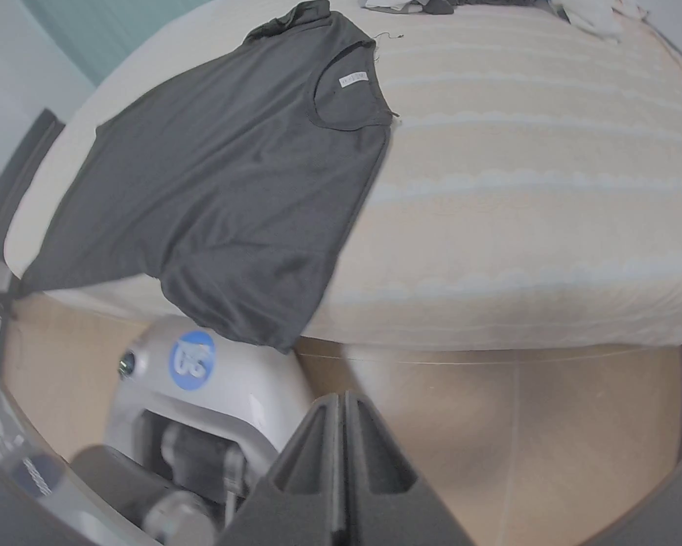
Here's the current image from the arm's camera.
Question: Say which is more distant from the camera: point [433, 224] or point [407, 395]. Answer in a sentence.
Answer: Checking point [433, 224] against point [407, 395], the farther from the camera turns out to be point [407, 395].

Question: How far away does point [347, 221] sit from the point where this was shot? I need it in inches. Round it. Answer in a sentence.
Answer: Point [347, 221] is at a depth of 7 in.

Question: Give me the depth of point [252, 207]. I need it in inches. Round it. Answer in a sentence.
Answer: From the viewpoint of this photo, point [252, 207] is 8 in away.

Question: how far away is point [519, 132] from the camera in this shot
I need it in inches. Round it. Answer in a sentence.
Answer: The distance from the camera to point [519, 132] is 7 in.

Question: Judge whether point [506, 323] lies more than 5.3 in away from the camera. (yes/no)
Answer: Yes.

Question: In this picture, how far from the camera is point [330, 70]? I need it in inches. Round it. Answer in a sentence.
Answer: As far as I can tell, point [330, 70] is 10 in from the camera.

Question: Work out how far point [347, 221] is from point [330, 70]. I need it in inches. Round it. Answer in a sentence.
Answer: A string stretched from point [347, 221] to point [330, 70] would measure 9 in.

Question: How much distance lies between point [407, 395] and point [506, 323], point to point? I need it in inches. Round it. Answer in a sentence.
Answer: The 3D distance between point [407, 395] and point [506, 323] comes to 15 in.

